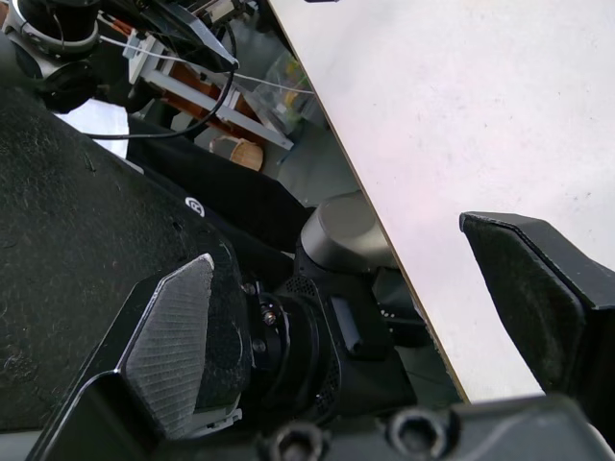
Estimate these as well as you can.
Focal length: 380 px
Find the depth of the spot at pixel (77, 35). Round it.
28cm
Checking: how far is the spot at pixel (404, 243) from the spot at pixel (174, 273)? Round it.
12cm
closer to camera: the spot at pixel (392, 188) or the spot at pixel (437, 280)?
the spot at pixel (437, 280)
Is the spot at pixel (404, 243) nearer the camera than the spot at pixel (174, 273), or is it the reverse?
the spot at pixel (174, 273)
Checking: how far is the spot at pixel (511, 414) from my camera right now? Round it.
5cm
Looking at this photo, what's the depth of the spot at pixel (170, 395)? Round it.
7cm
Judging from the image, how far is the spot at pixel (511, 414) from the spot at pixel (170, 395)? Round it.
6cm
